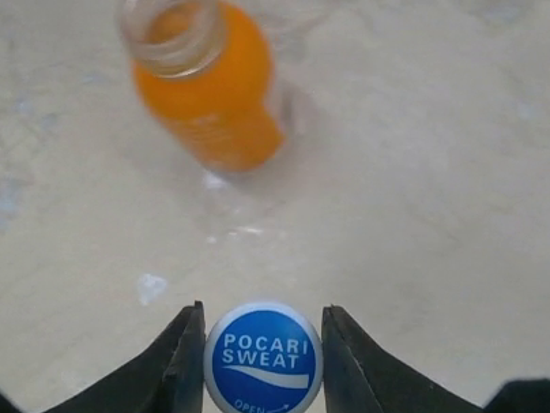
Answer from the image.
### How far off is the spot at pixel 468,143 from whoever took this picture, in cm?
Maybe 30.2 centimetres.

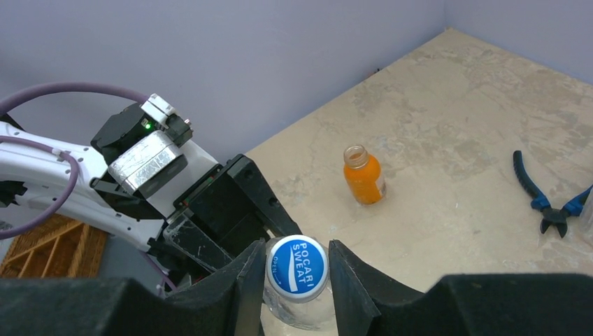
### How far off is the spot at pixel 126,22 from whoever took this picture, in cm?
Maybe 56.8 centimetres.

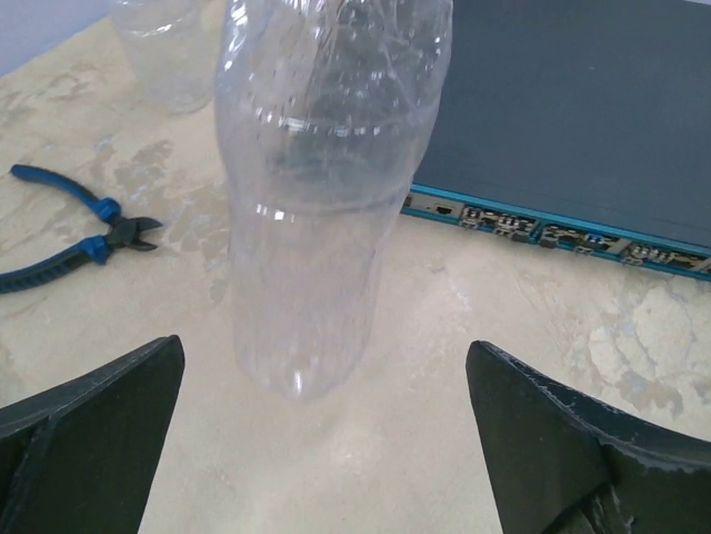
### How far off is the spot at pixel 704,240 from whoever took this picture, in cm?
Maybe 36.9 centimetres.

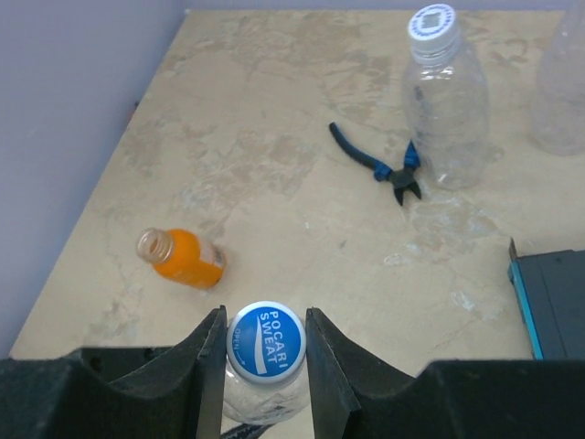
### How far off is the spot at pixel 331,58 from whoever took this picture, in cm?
Maybe 56.9 centimetres.

